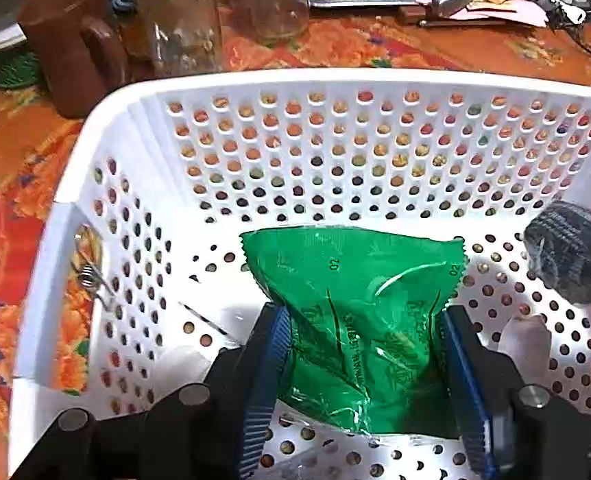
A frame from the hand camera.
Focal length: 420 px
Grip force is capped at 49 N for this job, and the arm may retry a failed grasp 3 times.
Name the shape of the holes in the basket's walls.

Small and round

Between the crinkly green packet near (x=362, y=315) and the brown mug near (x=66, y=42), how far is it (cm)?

around 32.3 cm

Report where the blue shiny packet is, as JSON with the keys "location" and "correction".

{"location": "inside the white basket, by the gripper's jaws", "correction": "the shiny packet is green, not blue"}

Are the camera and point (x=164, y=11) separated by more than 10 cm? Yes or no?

yes

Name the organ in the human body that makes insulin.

The pancreas

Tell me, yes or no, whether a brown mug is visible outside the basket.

Yes, at the top left

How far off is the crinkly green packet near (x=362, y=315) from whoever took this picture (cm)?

around 10.8 cm

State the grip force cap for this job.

49 N

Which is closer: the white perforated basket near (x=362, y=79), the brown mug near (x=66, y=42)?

the white perforated basket

